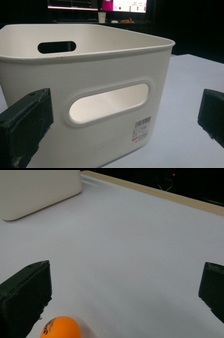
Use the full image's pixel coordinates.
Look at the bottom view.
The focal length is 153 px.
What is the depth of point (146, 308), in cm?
19.4
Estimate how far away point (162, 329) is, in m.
0.175
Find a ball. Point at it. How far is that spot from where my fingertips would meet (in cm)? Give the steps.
Where the fingertips would meet: at (121, 262), depth: about 11.2 cm
Ball: at (60, 327), depth: about 14.9 cm
Ahead = object depth - fingertip depth = 14.9 - 11.2 = 3.7 cm
Right of the fingertips: about -5.7 cm
Down from the fingertips: about 6.6 cm
Distance = sqrt(ahead^2 + right^2 + down^2) = sqrt(3.7^2 + (-5.7)^2 + 6.6^2) = 9.5 cm
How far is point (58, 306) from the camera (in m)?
0.202
